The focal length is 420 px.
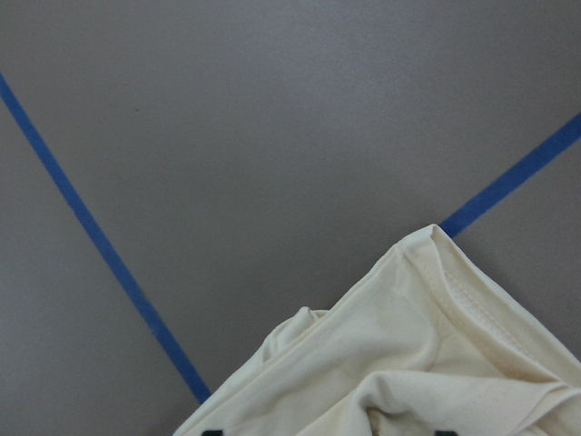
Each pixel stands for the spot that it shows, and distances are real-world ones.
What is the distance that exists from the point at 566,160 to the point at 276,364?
0.595 feet

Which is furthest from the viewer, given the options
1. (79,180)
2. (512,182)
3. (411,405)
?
(79,180)

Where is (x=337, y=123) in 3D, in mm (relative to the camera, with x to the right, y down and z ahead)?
(26, -54, 243)

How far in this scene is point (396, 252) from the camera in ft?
0.72

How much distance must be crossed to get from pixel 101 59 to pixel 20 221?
0.13m

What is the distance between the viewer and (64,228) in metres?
0.29

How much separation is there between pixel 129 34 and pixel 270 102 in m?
0.12

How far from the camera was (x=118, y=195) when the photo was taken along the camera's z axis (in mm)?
278

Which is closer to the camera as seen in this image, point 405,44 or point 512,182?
point 512,182

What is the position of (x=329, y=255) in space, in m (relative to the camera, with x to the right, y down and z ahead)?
(0.022, 0.022, 0.236)

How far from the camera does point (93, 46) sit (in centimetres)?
29.6

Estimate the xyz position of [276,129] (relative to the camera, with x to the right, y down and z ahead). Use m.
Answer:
(-0.009, -0.053, 0.253)

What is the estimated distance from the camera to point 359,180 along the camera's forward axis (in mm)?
236

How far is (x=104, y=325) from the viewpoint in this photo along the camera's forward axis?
27.0cm

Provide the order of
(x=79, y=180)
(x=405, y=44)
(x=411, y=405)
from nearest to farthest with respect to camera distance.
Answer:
(x=411, y=405) → (x=405, y=44) → (x=79, y=180)

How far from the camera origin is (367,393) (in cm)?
19.7

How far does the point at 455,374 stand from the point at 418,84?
155 mm

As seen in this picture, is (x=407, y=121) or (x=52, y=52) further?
(x=52, y=52)

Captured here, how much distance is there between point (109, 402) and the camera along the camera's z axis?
263 millimetres

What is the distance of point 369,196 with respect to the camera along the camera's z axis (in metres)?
0.23

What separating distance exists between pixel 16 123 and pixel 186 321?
0.648ft

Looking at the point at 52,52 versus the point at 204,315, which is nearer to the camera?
the point at 204,315

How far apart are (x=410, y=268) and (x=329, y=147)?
8.2 centimetres
